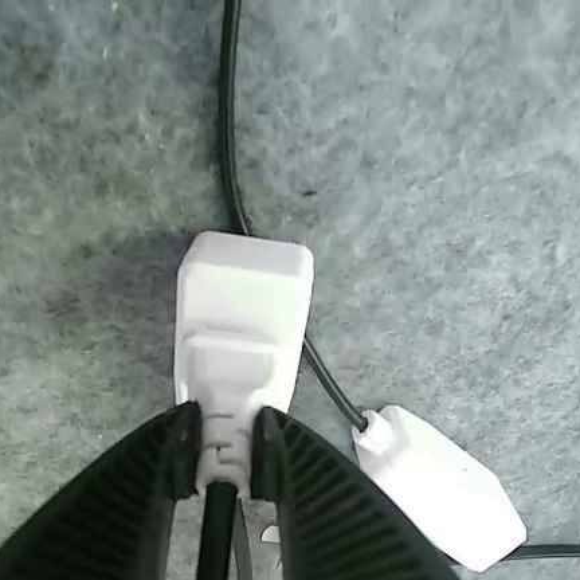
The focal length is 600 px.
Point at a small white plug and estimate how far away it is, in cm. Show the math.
Position in the image: (447, 493)
Opposite edges: (367, 412), (508, 553)
Apparent size = √((508 − 367)² + (553 − 412)²) = 199 px
Actual size ≈ 6.1 cm
Distance from the camera = focal length × actual size ÷ apparent size = 600 × 6.1 ÷ 199 = 18.4 cm
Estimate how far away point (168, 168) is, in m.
0.138
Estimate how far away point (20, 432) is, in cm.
16.7
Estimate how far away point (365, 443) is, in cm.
17.3
